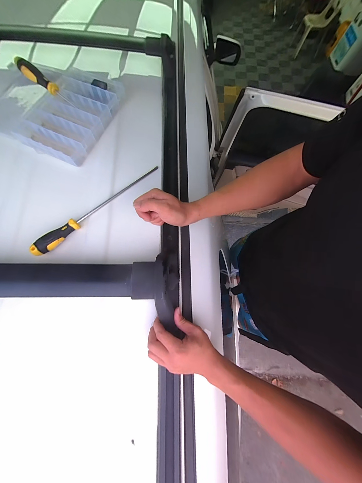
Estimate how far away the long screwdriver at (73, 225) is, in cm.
42.5
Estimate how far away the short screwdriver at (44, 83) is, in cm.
45.6
